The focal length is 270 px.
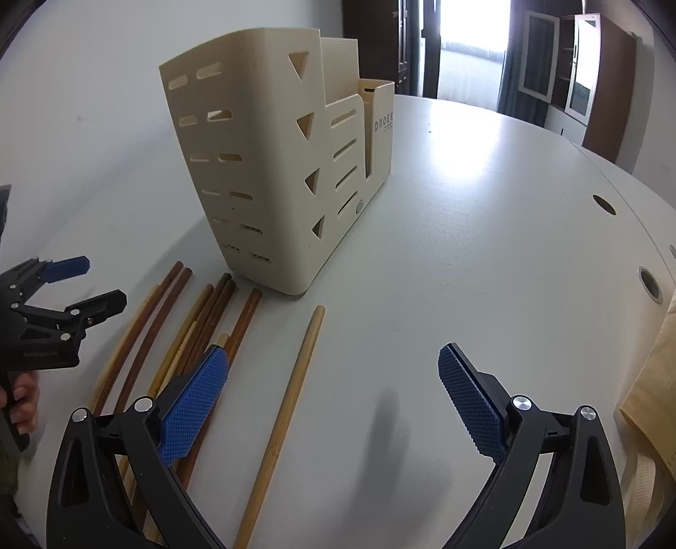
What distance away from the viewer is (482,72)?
180.6 centimetres

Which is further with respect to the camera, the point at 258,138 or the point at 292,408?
the point at 292,408

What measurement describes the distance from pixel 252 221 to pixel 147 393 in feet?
0.452

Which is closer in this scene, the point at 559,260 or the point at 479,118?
the point at 559,260

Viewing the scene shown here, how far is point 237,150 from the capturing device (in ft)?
0.356

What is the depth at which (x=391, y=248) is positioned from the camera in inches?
8.26

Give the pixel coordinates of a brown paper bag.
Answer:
(657, 384)

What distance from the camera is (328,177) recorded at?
0.155m

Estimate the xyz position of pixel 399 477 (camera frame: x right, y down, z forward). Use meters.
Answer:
(0.031, 0.102, 0.104)

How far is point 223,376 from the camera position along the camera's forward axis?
4.01 inches

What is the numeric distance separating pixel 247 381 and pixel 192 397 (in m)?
0.073

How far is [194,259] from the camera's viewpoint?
0.218 meters

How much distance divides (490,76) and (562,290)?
2.911 metres

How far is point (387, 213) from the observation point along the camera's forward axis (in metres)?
0.240

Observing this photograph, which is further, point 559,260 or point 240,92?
point 559,260

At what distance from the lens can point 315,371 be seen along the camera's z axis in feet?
0.483

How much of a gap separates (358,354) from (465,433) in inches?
3.14

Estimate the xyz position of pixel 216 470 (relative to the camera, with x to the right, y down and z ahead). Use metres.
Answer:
(-0.067, 0.108, 0.106)
